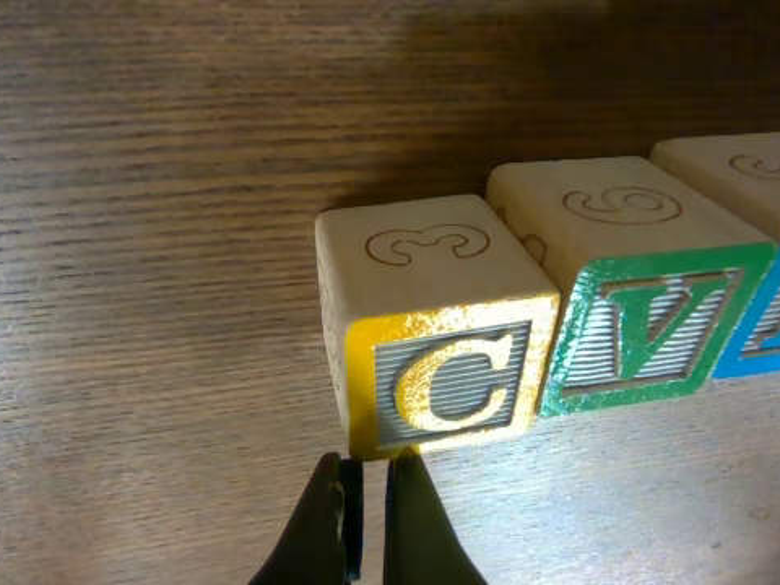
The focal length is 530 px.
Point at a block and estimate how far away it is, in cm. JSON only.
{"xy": [439, 294], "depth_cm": 6.9}
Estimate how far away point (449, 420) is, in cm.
8.0
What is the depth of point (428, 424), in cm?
8.0
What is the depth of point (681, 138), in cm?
9.3
